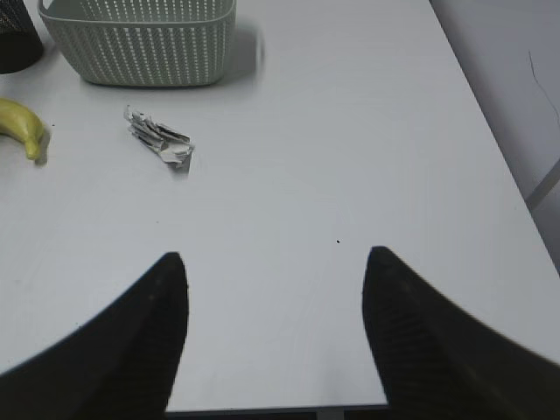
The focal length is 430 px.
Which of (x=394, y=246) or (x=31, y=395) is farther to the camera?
(x=394, y=246)

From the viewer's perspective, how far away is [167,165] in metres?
0.430

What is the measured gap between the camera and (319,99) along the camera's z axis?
0.493 m

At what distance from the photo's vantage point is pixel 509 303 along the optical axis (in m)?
0.351

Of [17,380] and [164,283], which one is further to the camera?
[164,283]

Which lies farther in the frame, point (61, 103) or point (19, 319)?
point (61, 103)

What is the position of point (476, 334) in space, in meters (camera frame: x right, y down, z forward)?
(0.035, 0.025, 0.078)

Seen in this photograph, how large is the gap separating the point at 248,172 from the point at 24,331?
22.7cm

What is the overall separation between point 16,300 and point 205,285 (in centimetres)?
14.8

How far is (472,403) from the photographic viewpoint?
0.202 ft

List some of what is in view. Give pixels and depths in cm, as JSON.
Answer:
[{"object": "waste paper", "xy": [159, 141], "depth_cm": 43.8}, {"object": "basket", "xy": [141, 45], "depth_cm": 44.4}]

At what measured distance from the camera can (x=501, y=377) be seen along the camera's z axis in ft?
0.211

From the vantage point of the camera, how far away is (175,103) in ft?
1.593

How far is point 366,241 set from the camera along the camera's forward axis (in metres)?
0.380

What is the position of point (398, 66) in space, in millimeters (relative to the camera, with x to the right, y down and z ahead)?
(144, -157, 532)

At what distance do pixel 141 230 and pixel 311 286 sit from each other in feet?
0.520

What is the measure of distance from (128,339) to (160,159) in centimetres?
37.5

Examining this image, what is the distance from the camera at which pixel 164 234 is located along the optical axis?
1.246 feet
